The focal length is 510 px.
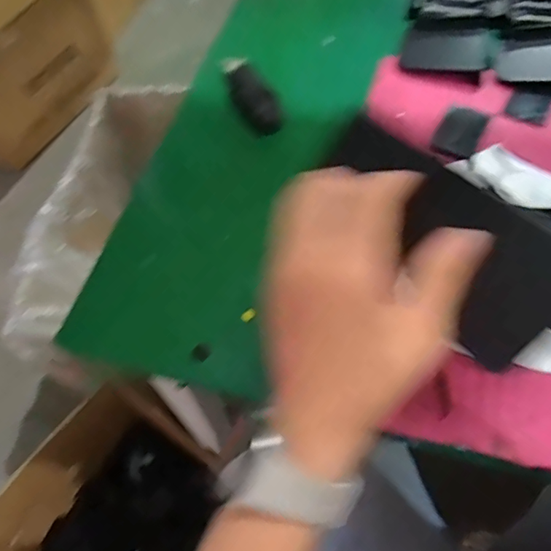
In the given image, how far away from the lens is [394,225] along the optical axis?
226 mm

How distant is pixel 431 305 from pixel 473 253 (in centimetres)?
3.2

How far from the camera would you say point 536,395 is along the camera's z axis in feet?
0.97

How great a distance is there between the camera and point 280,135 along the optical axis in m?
0.43

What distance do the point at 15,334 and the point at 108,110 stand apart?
0.47 m

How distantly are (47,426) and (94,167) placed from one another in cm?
53.4

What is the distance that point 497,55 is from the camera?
451 millimetres

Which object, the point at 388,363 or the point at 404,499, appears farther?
the point at 404,499

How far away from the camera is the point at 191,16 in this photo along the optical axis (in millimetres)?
1913

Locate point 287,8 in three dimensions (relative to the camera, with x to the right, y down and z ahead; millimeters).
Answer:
(14, -304, 576)

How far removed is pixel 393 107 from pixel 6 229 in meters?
1.18

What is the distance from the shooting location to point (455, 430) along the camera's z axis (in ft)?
0.96

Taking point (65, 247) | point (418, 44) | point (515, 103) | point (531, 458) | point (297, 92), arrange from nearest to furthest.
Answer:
point (531, 458)
point (515, 103)
point (418, 44)
point (297, 92)
point (65, 247)

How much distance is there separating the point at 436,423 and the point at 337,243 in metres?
0.14

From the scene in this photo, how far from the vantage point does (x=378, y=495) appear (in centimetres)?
52.7

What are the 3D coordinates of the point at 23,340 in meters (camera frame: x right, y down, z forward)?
(-0.385, 0.100, 0.774)

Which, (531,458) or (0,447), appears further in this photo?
(0,447)

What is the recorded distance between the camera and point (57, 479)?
0.99 meters

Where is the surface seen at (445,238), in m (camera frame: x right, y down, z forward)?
(0.080, -0.017, 0.238)

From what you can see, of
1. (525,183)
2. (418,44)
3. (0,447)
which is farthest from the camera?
(0,447)

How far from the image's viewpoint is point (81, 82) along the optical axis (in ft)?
5.05

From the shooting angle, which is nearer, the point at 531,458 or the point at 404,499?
the point at 531,458

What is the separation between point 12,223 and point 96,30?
0.64m
